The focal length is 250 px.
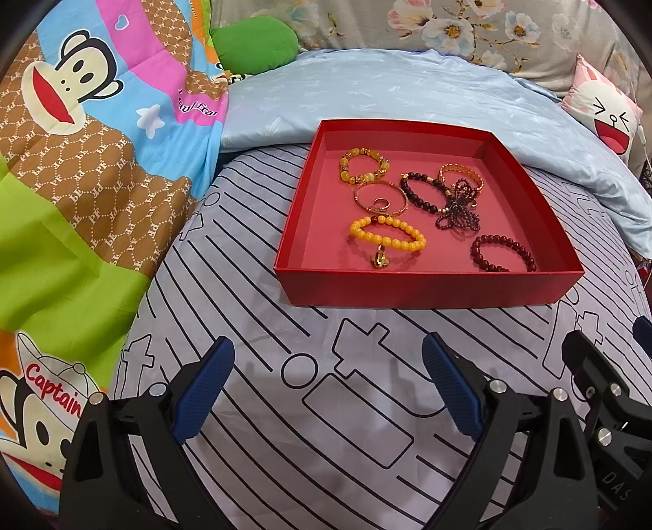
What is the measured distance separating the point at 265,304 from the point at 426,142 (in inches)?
11.16

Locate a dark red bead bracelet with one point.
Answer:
(502, 253)

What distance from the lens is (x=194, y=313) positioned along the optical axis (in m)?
0.192

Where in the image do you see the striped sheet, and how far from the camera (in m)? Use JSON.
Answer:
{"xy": [253, 310], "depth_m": 0.191}

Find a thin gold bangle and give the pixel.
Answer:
(380,198)

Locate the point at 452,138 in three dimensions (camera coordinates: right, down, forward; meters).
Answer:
(0.170, -0.171, 0.275)

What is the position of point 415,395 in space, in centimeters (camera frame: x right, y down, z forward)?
(5.8, 8.5, 14.1)

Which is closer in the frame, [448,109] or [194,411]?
[194,411]

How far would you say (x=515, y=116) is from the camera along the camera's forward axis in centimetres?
33.7

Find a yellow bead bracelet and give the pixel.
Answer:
(387, 237)

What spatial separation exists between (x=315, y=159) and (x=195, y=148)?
0.207m

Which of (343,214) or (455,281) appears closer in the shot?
(455,281)

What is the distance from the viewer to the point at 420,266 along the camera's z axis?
0.198 m

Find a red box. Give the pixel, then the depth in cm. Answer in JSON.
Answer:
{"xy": [428, 292], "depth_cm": 15.3}

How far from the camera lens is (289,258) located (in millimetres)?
178

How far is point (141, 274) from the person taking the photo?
0.221 meters

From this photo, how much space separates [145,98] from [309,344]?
43.0cm

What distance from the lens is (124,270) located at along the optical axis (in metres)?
0.213

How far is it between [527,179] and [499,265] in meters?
0.109

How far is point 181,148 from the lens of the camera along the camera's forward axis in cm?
31.1

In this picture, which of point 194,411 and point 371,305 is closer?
point 194,411

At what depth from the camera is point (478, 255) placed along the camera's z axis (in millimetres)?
191
